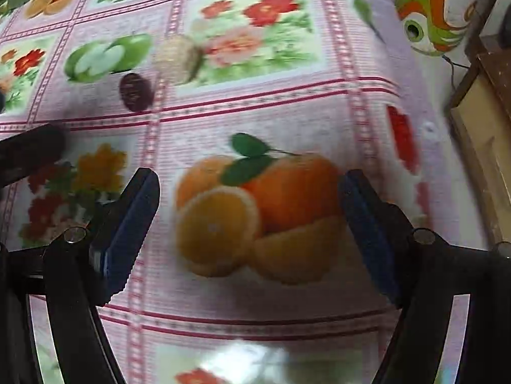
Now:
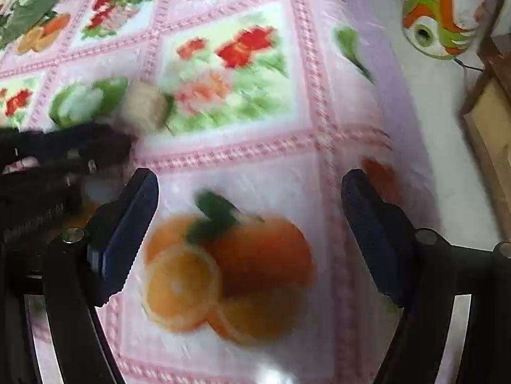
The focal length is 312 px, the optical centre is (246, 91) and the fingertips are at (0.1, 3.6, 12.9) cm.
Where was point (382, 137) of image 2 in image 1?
[400, 91]
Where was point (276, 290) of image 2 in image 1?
[313, 226]
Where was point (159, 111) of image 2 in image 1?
[190, 63]
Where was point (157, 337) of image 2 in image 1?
[189, 285]
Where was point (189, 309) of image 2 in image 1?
[224, 250]
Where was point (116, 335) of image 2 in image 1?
[140, 288]
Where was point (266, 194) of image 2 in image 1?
[299, 133]
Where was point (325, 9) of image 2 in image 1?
out of view
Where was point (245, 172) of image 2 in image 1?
[278, 115]
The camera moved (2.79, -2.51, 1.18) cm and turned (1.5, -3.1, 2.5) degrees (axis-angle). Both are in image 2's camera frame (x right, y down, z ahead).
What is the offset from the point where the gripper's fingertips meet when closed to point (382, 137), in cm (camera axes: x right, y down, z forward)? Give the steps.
Match in image 1: (400, 91)
Lens distortion: too large to triangulate
Depth ≈ 15.4 cm
Right of the camera ≈ 7.3 cm
Down from the camera ≈ 2.5 cm
From the fingertips = (right, down, depth) - fingertips = (7.3, 2.5, 15.4) - (0.1, 3.6, 12.9) = (7.2, -1.1, 2.5) cm
Between the fingers? no
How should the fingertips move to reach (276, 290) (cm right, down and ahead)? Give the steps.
Match in image 1: (313, 226)
Lens distortion: noticeable, but triangulation still works here
Corrected for the turn = (313, 226) rotated by (-1.5, 3.1, -2.5) degrees = (338, 234)
Disparity in x = 338 - 276 = 62 px
Pixels from centre = 338 - 246 = 92 px
Depth = (focal length * move right - pixels from centre * move ahead) / disparity = (312 * 2.79 - 92 * 1.18) / 62 = (870.48 - 108.56) / 62 = 761.92 / 62 = 12.3 cm
Right of the camera ≈ 1.4 cm
Down from the camera ≈ 9.3 cm
From the fingertips = (right, down, depth) - fingertips = (1.4, 9.3, 12.3) - (0.1, 3.6, 12.9) = (1.3, 5.7, -0.6) cm
Between the fingers? no
